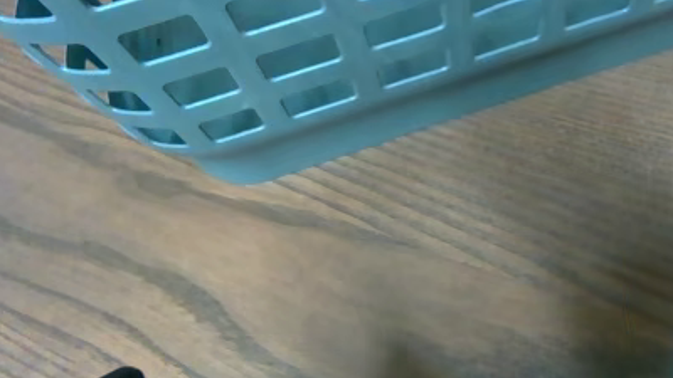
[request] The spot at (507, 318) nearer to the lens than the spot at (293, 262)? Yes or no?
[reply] Yes
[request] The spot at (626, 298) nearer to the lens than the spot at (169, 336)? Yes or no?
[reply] Yes
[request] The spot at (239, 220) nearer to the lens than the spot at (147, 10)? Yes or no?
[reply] No
